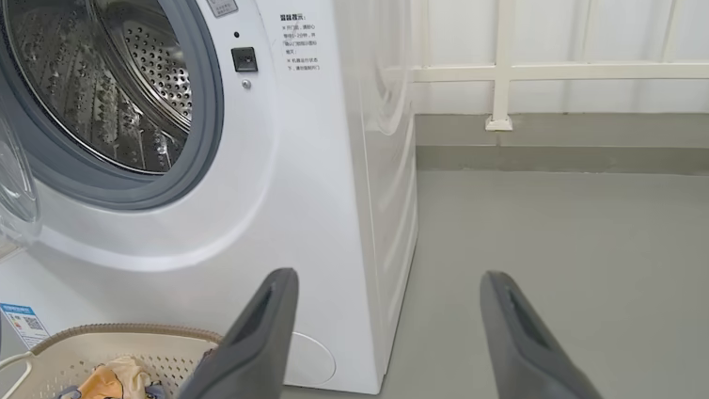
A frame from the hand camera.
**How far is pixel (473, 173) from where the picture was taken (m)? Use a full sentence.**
The z-distance from the camera to pixel (473, 173) is 1.231 meters.

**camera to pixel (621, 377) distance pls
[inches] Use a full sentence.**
Pixel (621, 377) appears at a camera distance of 24.6 inches.

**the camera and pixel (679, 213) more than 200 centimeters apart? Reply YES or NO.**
NO

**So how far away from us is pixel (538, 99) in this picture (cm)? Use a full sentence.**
From where the picture was taken, pixel (538, 99) is about 132.8 centimeters away.

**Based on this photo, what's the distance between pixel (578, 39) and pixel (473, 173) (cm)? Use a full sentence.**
The real-world distance between pixel (578, 39) and pixel (473, 173) is approximately 42.3 centimeters.

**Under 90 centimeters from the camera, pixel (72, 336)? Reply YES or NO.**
YES

